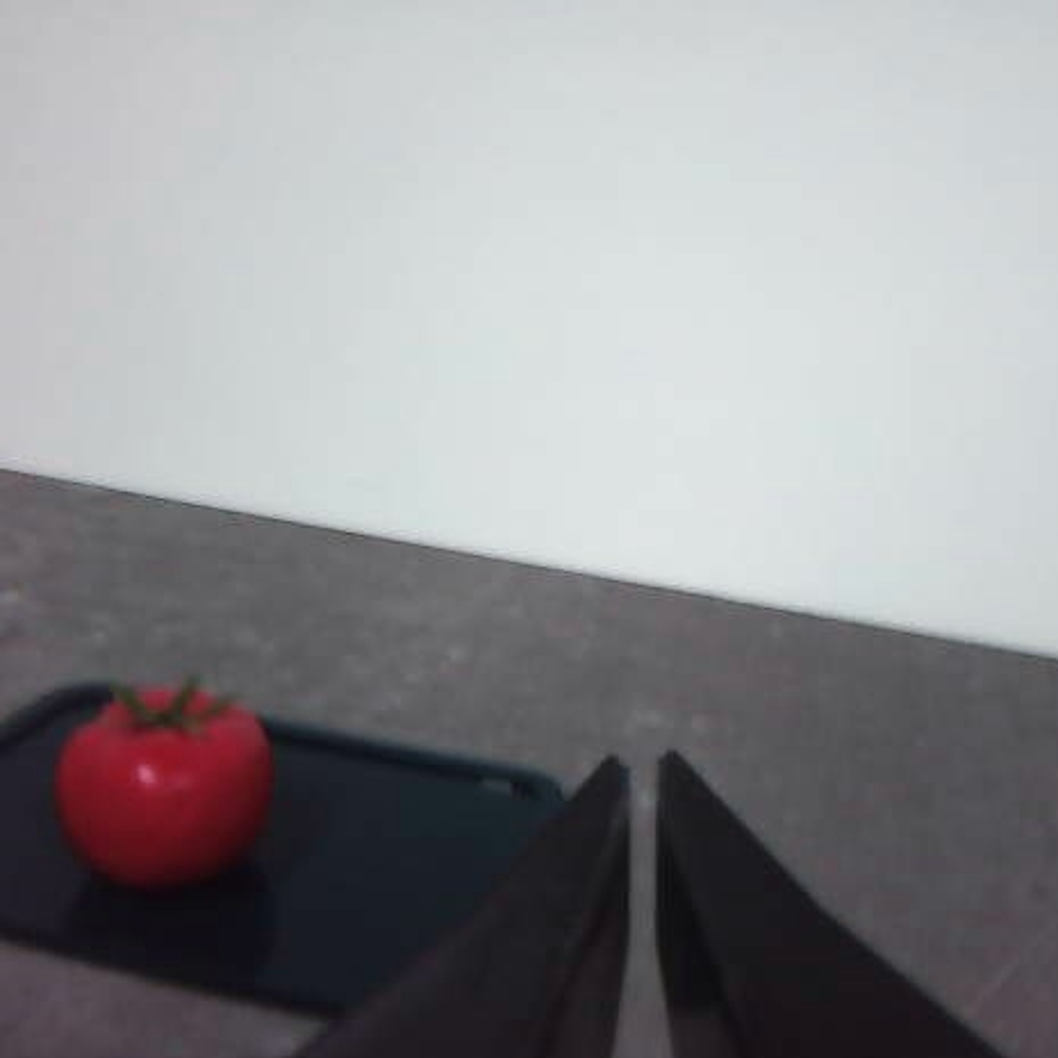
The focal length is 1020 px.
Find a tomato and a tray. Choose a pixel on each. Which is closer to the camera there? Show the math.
Tomato: pixel (160, 783), depth ≈ 37.7 cm
Tray: pixel (383, 842), depth ≈ 45.2 cm
Compare the depths: 37.7 < 45.2
Closer to the camera: tomato
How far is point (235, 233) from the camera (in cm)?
73.3
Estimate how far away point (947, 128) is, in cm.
63.3
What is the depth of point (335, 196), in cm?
71.3
